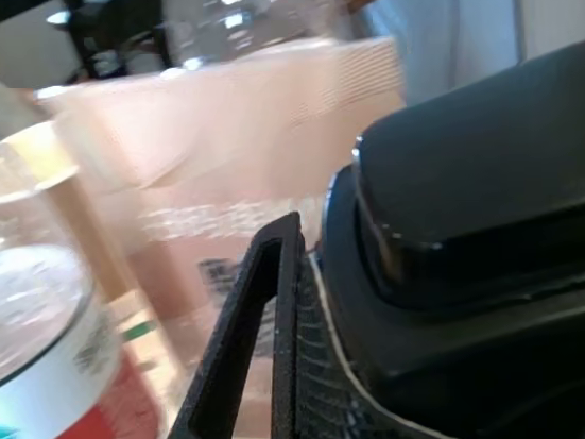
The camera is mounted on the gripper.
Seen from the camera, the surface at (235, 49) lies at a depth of 9.5 inches.
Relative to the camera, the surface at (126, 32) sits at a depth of 34.5 inches.
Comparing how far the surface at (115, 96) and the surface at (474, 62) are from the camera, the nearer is the surface at (115, 96).
